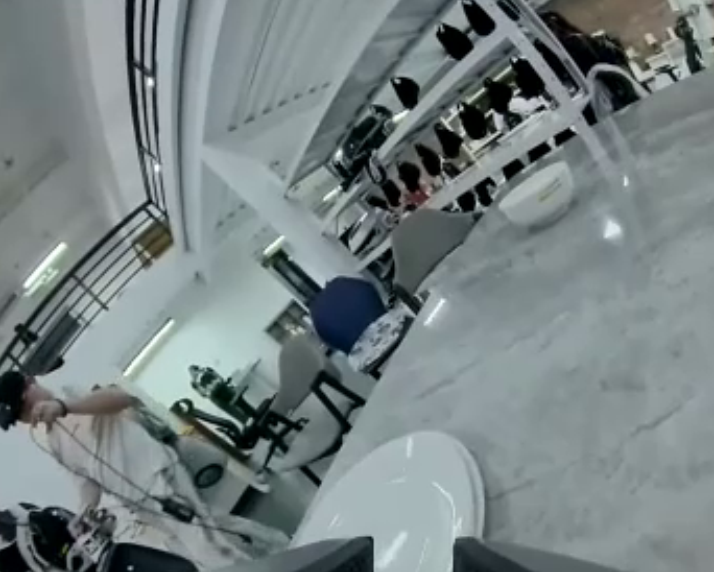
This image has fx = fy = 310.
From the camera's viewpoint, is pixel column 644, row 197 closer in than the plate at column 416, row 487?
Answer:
nope
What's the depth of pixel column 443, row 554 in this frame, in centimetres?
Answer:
around 10.4 cm
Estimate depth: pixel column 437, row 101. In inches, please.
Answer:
around 57.5 in
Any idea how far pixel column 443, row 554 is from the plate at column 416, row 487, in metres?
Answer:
around 0.054 m
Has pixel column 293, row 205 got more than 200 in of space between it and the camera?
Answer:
nope
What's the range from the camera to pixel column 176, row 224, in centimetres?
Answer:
around 395.4 cm
